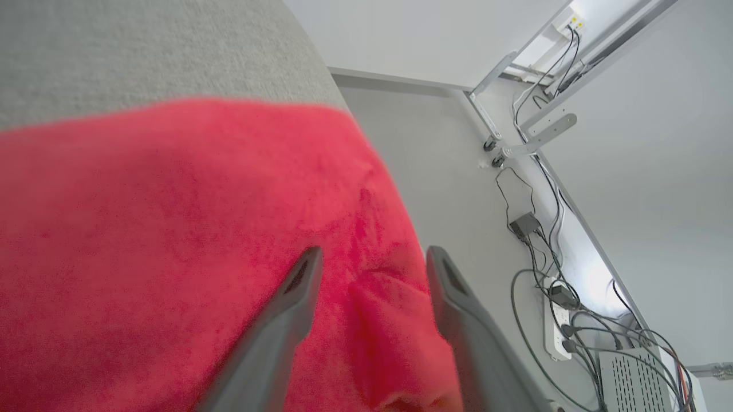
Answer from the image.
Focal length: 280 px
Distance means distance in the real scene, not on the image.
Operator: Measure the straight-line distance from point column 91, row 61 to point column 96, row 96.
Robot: Best guess: 28mm.
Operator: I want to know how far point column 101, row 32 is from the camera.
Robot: I'd say 164mm.
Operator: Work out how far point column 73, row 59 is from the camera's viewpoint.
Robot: It's about 144mm away.
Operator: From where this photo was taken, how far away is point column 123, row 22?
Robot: Around 178mm.
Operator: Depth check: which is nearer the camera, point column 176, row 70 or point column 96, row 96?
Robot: Pretty sure it's point column 96, row 96.
